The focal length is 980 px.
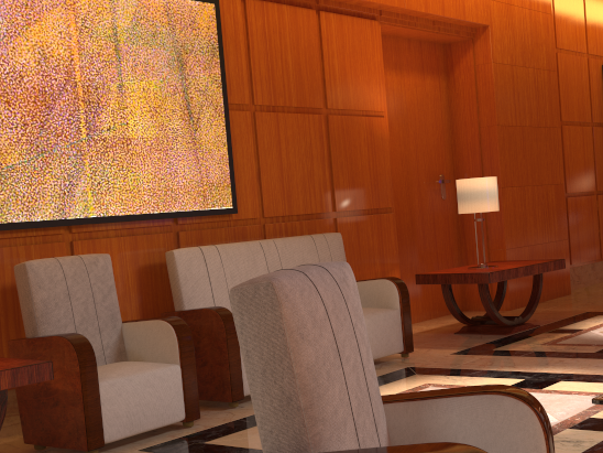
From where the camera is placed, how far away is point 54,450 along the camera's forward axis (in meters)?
5.07

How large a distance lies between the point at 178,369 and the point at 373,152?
336cm

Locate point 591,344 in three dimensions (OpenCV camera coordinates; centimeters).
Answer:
(207, 84, 679)

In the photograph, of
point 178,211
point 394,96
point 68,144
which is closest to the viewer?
point 68,144

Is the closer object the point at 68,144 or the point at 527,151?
the point at 68,144

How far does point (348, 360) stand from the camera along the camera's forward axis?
2317mm

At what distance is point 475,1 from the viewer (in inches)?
357

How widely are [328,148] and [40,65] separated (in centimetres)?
257

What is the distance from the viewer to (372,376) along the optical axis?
247 centimetres

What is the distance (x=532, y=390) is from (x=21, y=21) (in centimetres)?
350

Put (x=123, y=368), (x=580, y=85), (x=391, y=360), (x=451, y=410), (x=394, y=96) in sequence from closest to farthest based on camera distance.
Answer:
(x=451, y=410) → (x=123, y=368) → (x=391, y=360) → (x=394, y=96) → (x=580, y=85)

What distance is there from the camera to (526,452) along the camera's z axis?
2.44 meters

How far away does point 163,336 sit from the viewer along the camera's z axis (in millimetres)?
5277

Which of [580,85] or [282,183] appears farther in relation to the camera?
[580,85]

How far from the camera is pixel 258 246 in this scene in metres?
6.55

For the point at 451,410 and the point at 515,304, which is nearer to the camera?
the point at 451,410

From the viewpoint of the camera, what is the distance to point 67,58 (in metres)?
5.84

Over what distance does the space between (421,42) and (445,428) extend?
7195 mm

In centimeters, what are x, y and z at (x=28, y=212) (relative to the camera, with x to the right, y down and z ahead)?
(-150, -8, 559)

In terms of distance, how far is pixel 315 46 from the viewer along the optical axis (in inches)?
297

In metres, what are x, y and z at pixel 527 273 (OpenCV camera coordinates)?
(1.82, 0.38, 7.71)

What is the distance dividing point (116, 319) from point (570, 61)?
7112 millimetres

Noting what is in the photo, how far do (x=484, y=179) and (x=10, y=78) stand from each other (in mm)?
3762
